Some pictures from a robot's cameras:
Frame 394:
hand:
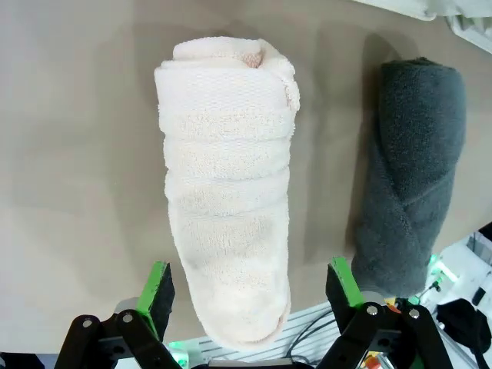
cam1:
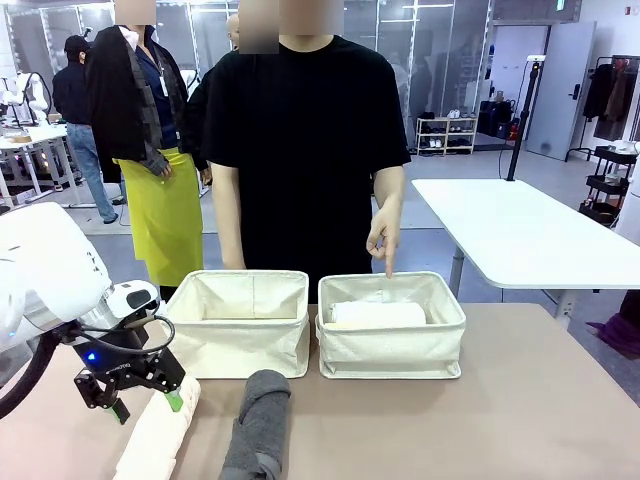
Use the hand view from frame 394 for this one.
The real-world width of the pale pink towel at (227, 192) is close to 0.068 m.
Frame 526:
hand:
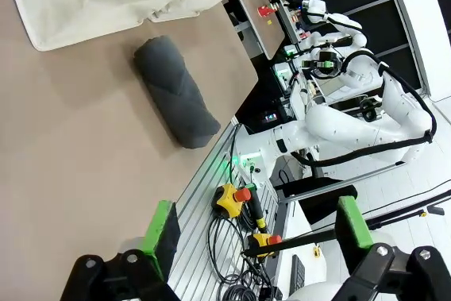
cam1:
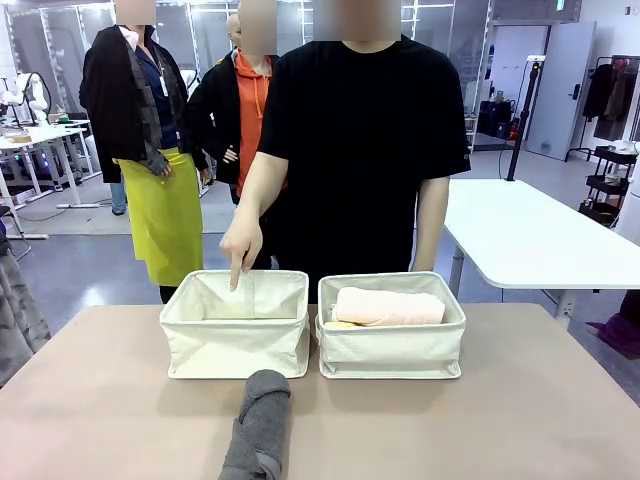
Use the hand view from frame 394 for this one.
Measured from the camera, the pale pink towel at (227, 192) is 0.141 m away.
